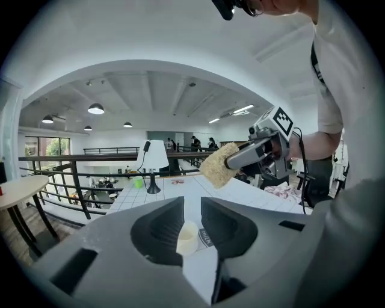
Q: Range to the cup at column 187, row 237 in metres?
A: 0.213 metres
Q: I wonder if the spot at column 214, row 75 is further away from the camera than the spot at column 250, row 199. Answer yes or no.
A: yes
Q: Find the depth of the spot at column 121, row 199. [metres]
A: 0.451 metres
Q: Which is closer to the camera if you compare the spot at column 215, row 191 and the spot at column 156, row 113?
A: the spot at column 215, row 191
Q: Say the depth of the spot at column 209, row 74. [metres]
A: 1.098 metres
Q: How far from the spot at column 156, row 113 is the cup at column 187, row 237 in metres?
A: 6.738 metres
